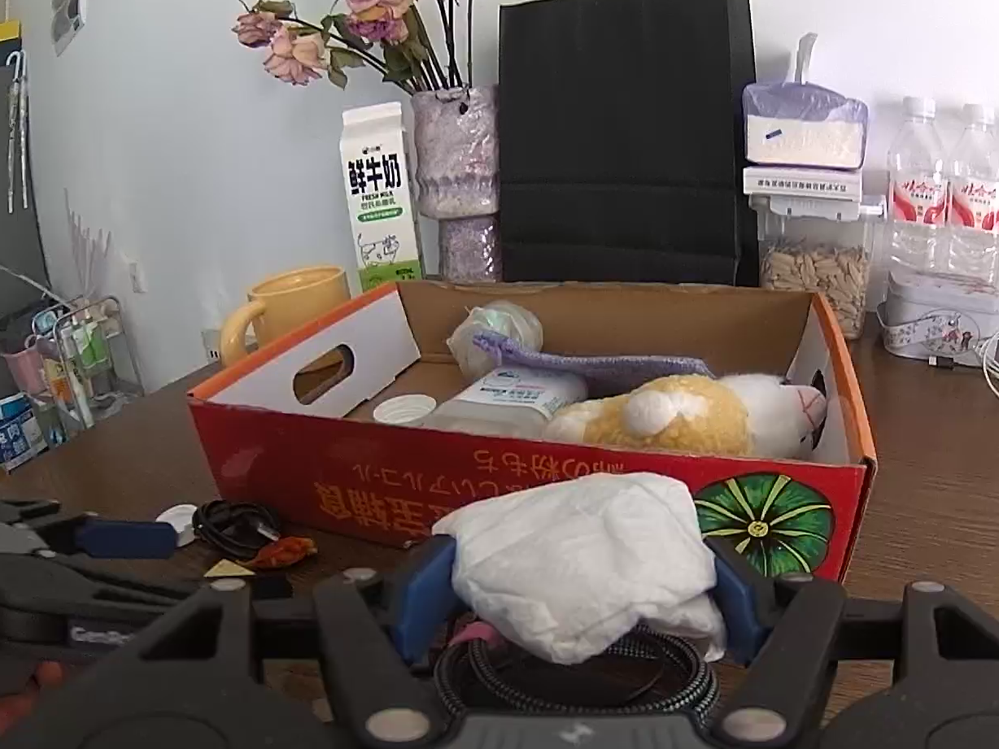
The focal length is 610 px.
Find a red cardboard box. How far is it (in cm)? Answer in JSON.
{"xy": [290, 436], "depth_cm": 25.5}
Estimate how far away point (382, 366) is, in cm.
44.3
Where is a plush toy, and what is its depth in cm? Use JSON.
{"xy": [688, 414], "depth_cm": 22.8}
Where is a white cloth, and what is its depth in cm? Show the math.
Pixel: (566, 564)
Edge pixels: (453, 574), (713, 563)
Apparent size = sqrt((713 - 453)**2 + (574 - 563)**2) = 260 px
Real size ~ 5.3 cm
Depth = focal length * real size / apparent size = 610 * 5.3 / 260 = 12.4 cm
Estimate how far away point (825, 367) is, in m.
0.303
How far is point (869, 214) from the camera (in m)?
0.434
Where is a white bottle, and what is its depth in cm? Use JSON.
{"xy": [918, 179], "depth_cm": 46.5}
